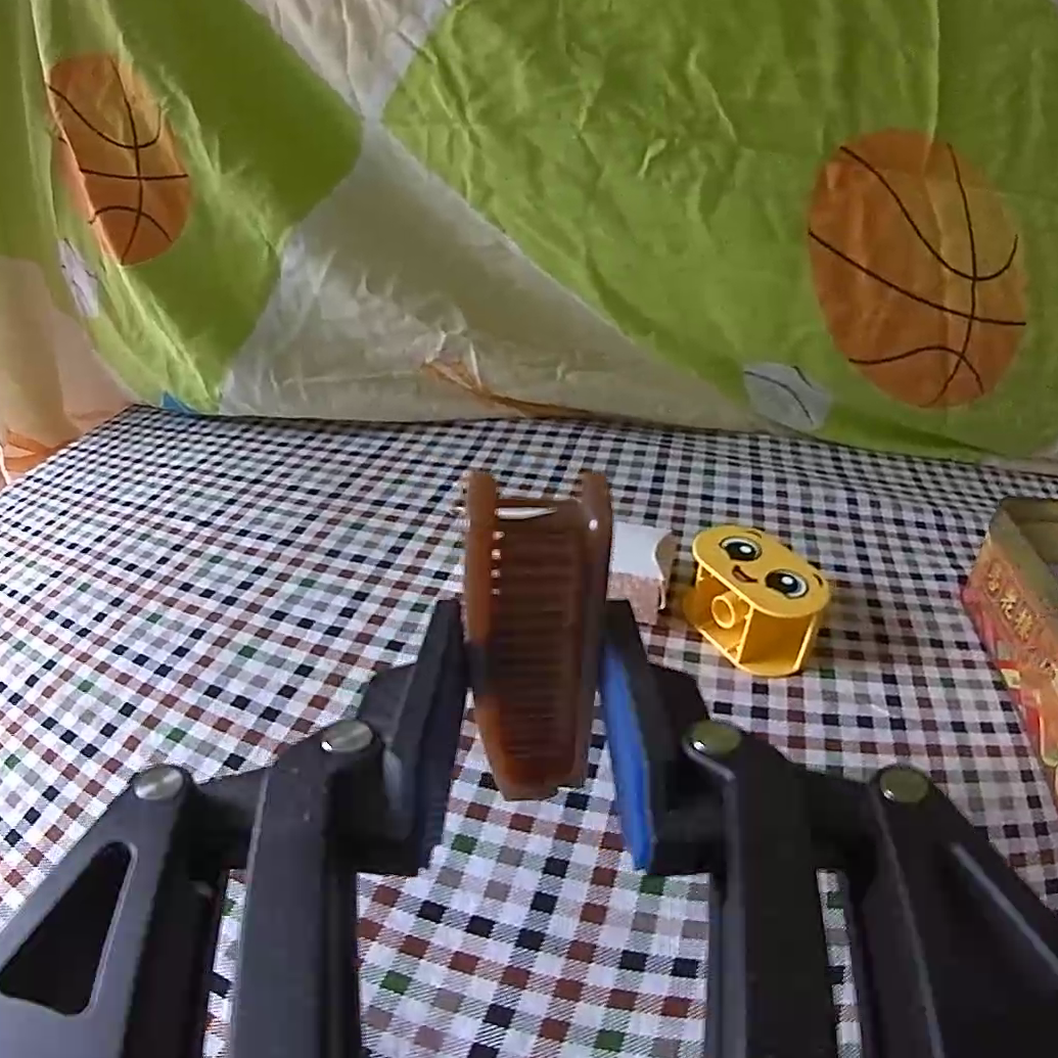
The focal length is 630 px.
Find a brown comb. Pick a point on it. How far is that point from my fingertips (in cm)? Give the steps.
Where the fingertips would meet: at (529, 625), depth ≈ 13.1 cm
Brown comb: at (535, 554), depth ≈ 10.0 cm
Forward = object depth − fingertip depth = 10.0 − 13.1 = -3.1 cm
Right of the fingertips ≈ 0.1 cm
Down from the fingertips ≈ -2.0 cm
Straight-line distance = √(forward² + right² + down²) = √((-3.1)² + 0.1² + (-2.0)²) = 3.7 cm
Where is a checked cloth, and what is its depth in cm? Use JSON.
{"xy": [188, 591], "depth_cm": 25.8}
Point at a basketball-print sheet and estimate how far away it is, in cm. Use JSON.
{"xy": [904, 106], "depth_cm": 24.8}
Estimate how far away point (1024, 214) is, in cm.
25.6
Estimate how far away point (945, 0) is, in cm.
21.2
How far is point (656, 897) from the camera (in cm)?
14.2
